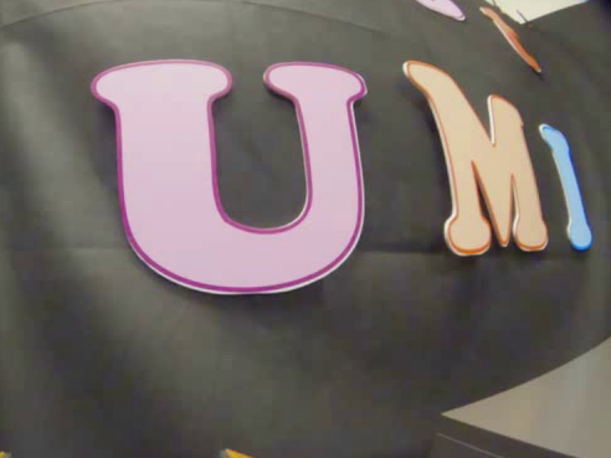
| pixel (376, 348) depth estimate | 431mm |
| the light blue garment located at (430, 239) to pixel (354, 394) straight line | light blue garment not visible |
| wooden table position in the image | not found |
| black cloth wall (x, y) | (13, 305) |
